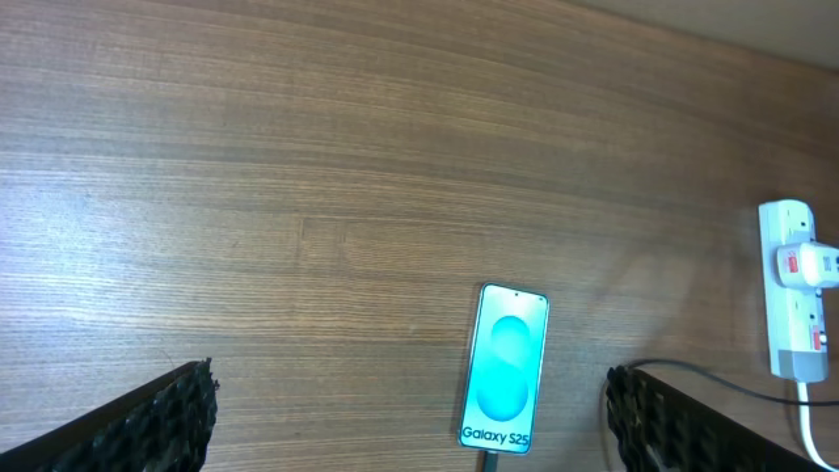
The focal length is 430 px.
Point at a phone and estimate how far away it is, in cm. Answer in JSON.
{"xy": [511, 323], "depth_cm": 40.0}
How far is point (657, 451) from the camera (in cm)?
8.3
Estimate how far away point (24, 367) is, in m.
0.304
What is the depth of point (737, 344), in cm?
47.6
